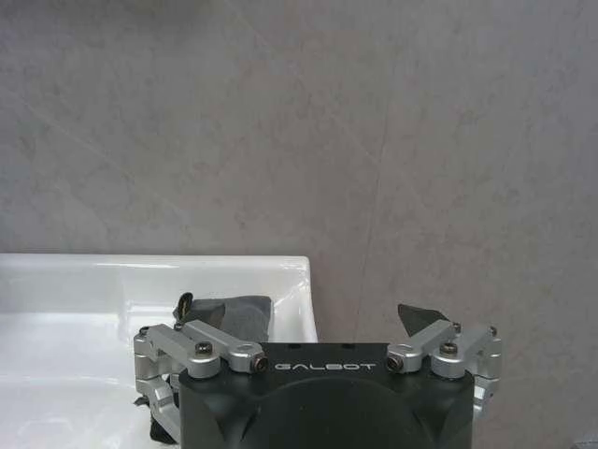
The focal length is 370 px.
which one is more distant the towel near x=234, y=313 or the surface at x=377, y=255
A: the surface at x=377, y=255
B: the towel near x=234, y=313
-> A
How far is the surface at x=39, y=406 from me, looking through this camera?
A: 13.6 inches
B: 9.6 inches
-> A
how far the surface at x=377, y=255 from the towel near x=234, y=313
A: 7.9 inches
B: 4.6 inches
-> A
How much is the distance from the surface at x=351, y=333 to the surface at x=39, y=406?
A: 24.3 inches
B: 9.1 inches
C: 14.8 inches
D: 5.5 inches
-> C
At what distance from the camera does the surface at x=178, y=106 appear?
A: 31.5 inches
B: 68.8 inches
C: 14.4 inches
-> C
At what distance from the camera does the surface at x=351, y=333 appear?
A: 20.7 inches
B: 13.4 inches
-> A
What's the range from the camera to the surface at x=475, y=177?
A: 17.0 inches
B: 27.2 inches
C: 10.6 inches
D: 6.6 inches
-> A
